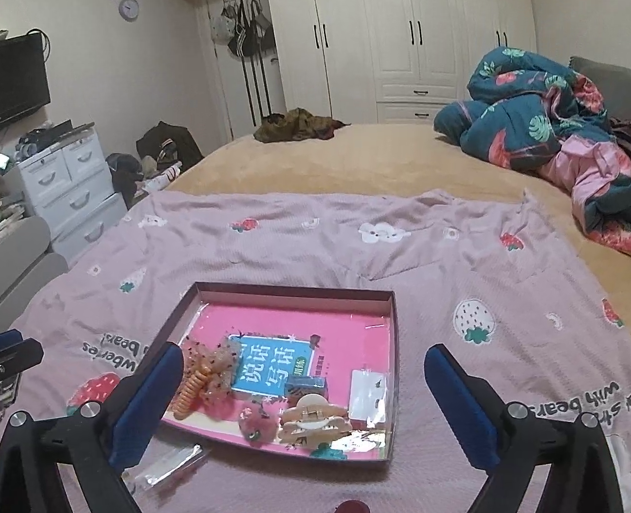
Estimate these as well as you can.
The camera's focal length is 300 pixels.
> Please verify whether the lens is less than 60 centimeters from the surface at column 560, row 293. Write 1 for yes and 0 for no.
1
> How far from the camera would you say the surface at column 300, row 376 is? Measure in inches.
11.8 inches
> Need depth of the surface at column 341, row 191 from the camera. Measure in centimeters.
77.7 centimeters
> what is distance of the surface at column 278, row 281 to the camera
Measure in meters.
0.469 meters
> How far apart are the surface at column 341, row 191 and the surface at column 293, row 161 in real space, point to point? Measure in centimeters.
36.0 centimeters
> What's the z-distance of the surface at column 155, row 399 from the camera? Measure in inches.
3.2 inches
